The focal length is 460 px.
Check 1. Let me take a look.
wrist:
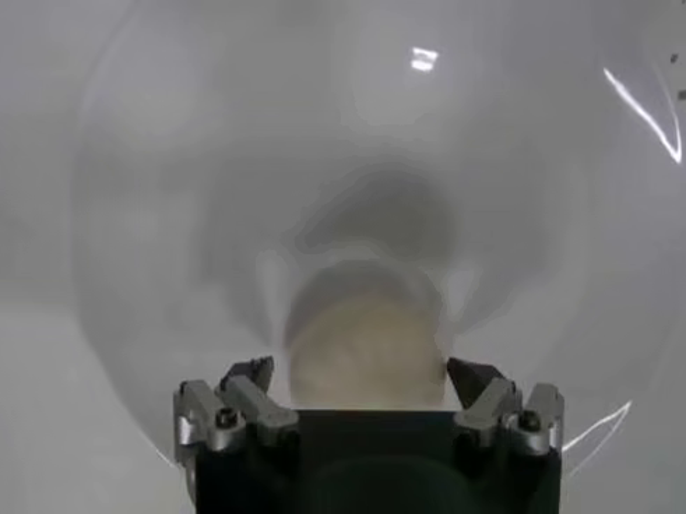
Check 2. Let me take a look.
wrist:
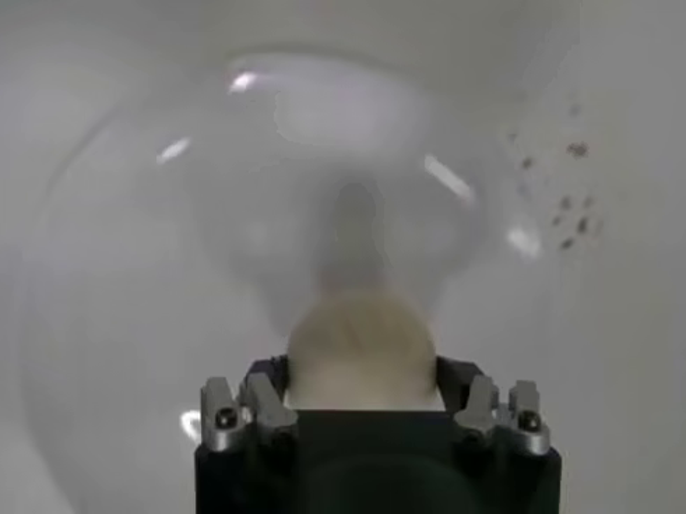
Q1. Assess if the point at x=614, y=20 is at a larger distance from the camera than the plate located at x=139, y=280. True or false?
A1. True

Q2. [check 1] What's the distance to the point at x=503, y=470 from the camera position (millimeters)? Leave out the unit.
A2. 136

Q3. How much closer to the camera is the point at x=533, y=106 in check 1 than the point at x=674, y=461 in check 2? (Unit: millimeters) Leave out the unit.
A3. 66

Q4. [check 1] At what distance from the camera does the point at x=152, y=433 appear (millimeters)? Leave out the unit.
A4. 232

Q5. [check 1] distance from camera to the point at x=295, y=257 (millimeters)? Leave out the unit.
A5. 245

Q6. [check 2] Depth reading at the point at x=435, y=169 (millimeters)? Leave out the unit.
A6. 304

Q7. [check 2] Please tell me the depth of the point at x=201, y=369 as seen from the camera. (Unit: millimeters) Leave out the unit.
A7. 278

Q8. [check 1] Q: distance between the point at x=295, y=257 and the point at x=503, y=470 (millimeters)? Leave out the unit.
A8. 145

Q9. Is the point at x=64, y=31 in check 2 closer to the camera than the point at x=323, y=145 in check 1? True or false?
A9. False

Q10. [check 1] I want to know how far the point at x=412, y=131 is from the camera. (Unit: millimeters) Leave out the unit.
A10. 249

